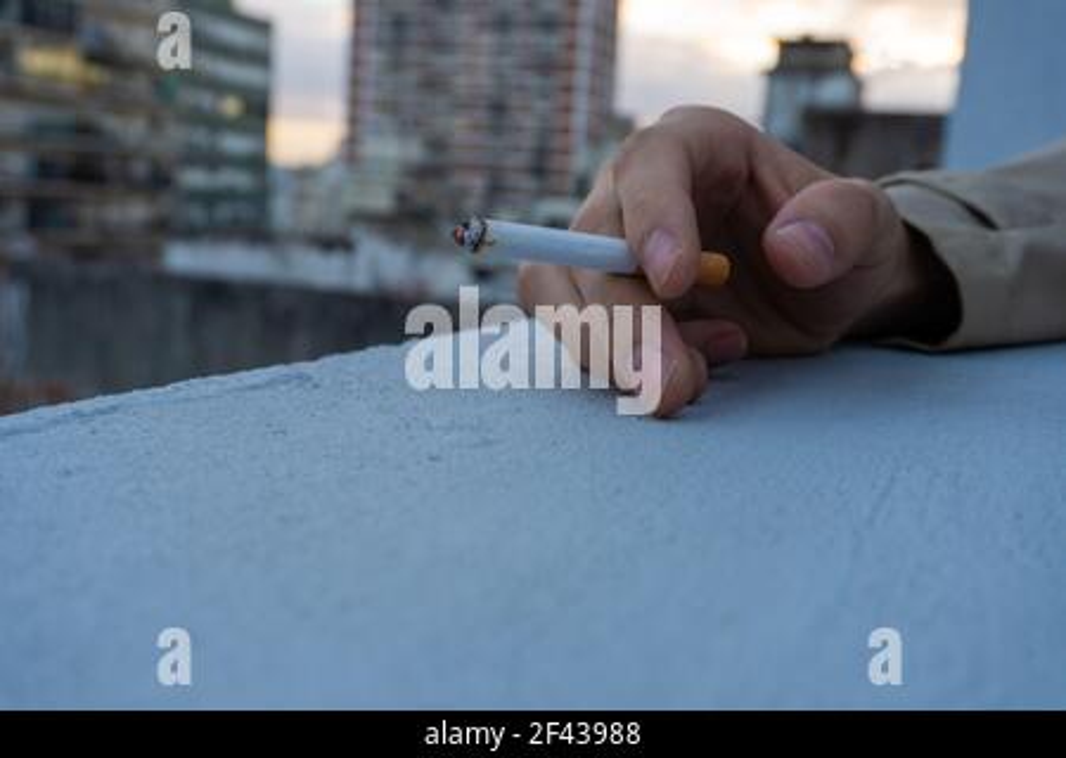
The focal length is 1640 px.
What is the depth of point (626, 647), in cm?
30.9
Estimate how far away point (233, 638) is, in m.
0.31
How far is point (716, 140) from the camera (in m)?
0.49
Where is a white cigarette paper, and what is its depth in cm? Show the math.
Location: (546, 245)
Opposite edges: (456, 230), (636, 259)
Size in pixels = √((636 - 456)² + (259 - 230)²) = 182 px
Actual size ≈ 4.7 cm
Distance = focal length · actual size / size in pixels = 1640 · 4.7 / 182 = 42.4 cm
